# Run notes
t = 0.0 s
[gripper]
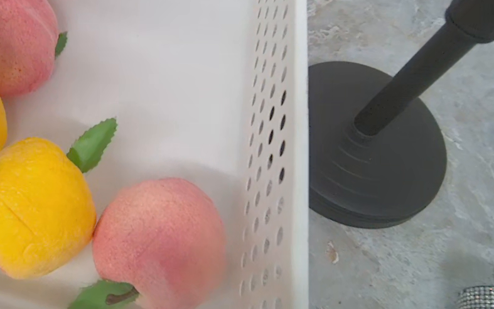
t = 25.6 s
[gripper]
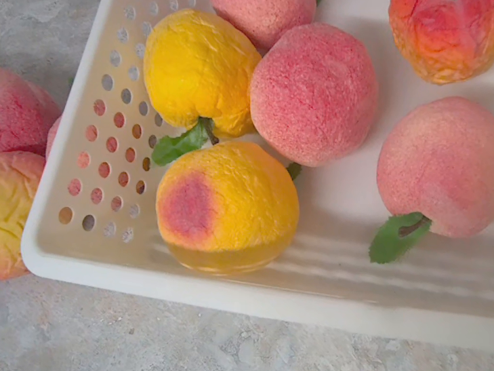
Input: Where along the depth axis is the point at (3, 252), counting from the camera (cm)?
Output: ~30.7 centimeters
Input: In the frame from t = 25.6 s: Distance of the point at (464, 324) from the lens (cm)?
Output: ~15.8 centimeters
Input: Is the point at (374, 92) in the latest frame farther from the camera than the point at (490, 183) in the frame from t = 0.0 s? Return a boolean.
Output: False
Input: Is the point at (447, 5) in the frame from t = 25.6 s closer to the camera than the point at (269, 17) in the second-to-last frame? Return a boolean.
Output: True
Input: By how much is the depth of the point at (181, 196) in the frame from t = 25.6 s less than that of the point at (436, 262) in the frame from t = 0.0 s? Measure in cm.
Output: 7.0 centimeters
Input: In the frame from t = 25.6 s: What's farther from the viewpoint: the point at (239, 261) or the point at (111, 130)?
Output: The point at (111, 130)
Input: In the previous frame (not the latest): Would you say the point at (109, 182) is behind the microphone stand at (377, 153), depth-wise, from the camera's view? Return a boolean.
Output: False
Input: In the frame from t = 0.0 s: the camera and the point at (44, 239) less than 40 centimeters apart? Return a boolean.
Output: True
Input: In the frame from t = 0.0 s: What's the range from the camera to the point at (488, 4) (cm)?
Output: ~22.5 centimeters
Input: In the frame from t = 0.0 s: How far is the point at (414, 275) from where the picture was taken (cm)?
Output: ~30.8 centimeters
